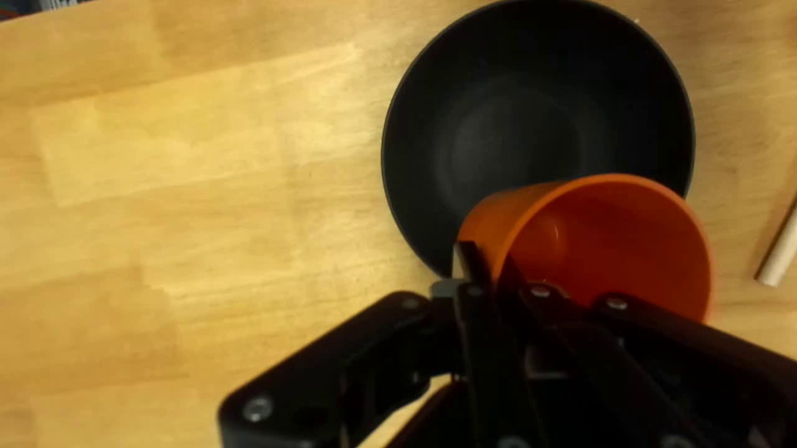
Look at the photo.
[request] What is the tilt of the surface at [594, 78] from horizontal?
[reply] 64°
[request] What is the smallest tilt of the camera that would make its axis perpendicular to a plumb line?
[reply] 80°
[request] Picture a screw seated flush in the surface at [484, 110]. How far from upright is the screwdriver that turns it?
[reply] 4°
